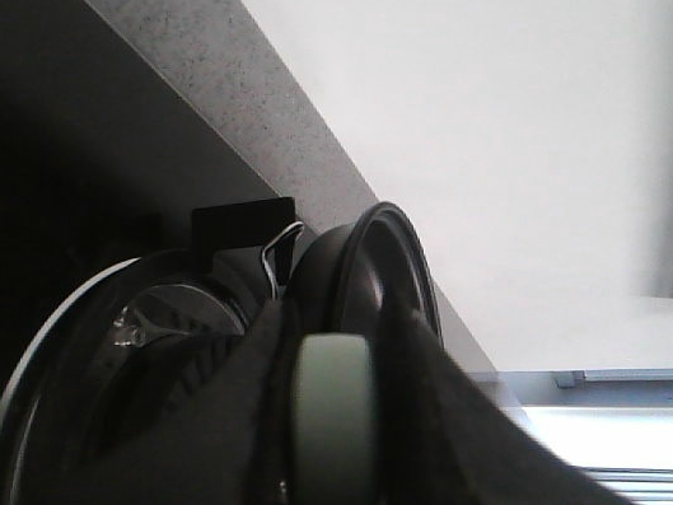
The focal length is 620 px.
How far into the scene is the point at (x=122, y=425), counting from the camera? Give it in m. about 0.219 metres
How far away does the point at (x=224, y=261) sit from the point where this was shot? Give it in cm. about 29.4 centimetres
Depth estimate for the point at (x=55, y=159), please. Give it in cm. about 23.1 centimetres
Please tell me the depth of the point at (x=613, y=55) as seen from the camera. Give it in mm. about 394 millimetres
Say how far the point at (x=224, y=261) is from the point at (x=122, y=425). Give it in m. about 0.095 metres
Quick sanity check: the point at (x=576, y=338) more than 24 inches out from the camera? yes
